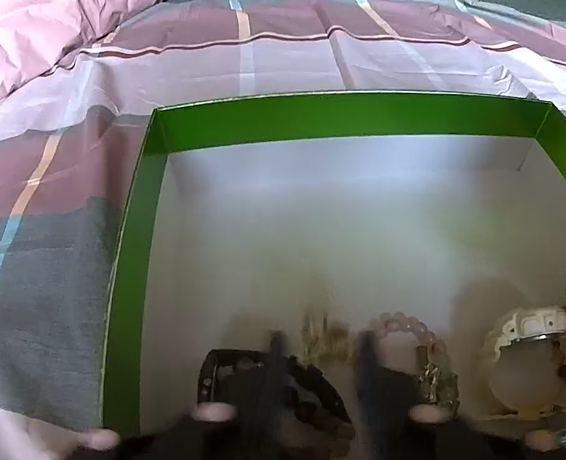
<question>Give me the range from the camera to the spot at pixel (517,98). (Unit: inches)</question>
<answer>About 8.4 inches.</answer>
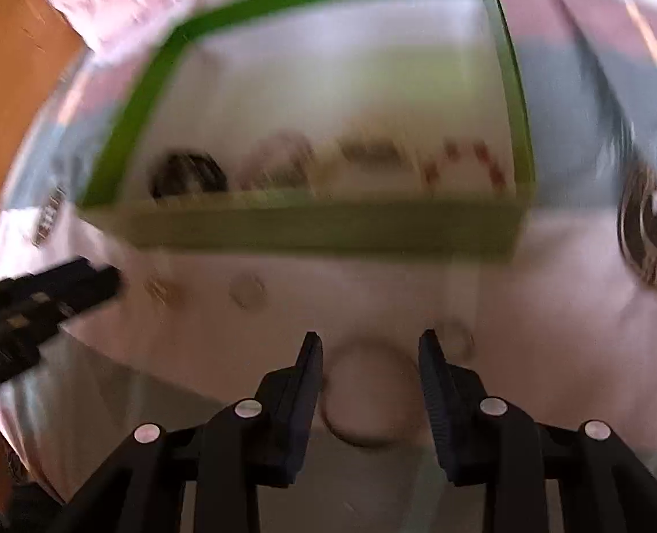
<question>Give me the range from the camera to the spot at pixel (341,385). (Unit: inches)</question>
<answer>About 7.1 inches.</answer>
